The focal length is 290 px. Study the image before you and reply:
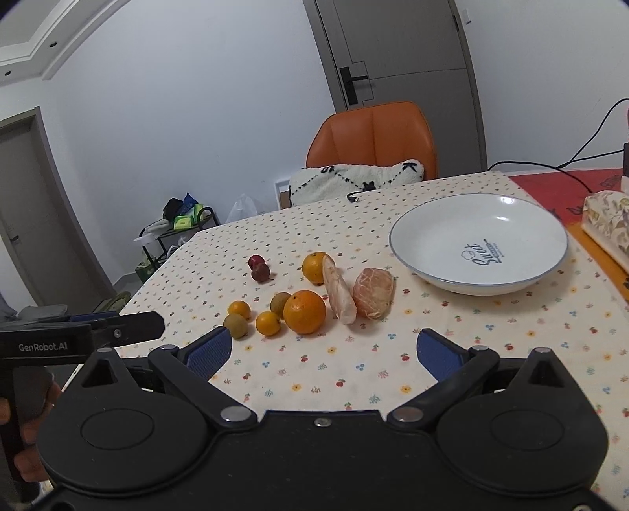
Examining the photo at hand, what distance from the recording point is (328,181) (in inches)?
37.73

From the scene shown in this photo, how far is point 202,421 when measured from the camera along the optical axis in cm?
5.1

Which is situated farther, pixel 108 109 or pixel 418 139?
pixel 108 109

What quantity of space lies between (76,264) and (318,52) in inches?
104.78

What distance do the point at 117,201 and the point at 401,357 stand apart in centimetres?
267.7

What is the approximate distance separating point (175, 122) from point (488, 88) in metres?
2.02

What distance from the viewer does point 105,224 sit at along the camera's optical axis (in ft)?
7.24

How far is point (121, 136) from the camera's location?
1771mm

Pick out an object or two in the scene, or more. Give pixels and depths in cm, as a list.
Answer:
- white empty plate (433, 220): 37.1 cm
- big orange (305, 311): 27.6 cm

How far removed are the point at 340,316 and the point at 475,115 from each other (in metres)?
1.83

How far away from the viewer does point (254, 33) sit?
1.38 metres

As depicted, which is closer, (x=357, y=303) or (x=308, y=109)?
(x=357, y=303)

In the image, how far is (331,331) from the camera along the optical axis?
28.1 centimetres

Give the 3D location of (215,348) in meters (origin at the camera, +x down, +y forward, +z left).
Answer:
(0.038, 0.114, 0.045)

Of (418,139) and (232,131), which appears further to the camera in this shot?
(232,131)

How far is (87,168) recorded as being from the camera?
6.288 ft

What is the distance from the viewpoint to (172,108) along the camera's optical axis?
166.1 cm

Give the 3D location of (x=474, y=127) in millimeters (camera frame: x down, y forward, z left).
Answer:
(-833, 1547, -960)
